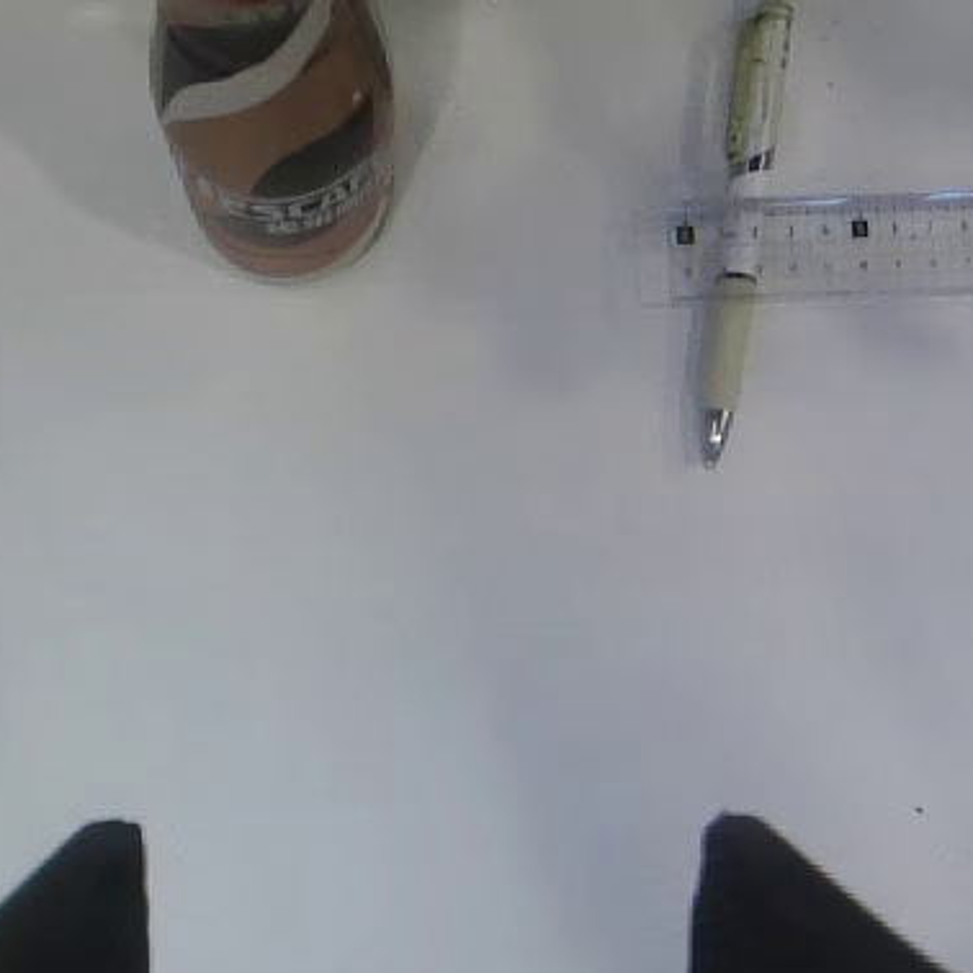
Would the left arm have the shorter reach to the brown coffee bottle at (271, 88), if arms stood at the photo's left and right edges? Yes
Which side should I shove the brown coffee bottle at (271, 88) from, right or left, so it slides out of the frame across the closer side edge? Right
